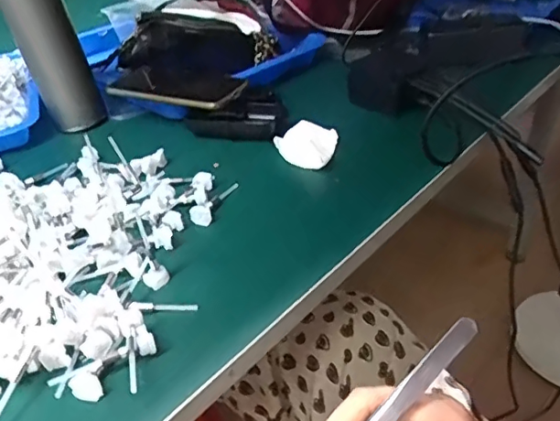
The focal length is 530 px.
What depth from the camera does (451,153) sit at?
51.2 centimetres

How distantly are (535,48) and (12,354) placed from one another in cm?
66.4

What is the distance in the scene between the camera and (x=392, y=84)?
563 mm

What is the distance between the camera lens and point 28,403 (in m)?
0.332

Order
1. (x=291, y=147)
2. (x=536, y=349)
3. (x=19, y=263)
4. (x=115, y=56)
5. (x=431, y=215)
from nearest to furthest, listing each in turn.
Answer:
(x=19, y=263), (x=291, y=147), (x=115, y=56), (x=536, y=349), (x=431, y=215)

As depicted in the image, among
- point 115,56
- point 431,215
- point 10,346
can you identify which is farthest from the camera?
point 431,215

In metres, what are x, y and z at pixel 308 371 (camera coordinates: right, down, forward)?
(0.031, 0.172, 0.572)

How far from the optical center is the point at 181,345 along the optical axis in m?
0.362

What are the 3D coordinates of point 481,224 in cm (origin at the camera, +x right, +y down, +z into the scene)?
(51.0, 3.6, 135.0)

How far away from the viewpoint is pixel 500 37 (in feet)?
2.258

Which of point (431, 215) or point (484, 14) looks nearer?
point (484, 14)

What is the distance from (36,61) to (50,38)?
0.101 feet

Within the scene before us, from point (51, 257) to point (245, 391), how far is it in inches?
11.34

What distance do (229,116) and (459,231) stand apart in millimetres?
953

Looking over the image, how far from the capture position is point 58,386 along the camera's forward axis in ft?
1.103

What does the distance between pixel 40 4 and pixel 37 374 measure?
1.378ft

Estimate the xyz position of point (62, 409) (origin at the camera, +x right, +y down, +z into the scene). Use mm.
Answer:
(-133, 122, 328)

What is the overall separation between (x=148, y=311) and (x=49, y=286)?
73mm

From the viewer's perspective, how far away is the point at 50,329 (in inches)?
14.10

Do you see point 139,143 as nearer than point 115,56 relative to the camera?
Yes

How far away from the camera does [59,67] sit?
0.622 m

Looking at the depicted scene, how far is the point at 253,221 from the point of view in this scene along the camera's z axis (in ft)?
1.536

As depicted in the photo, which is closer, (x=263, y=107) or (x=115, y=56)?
(x=263, y=107)
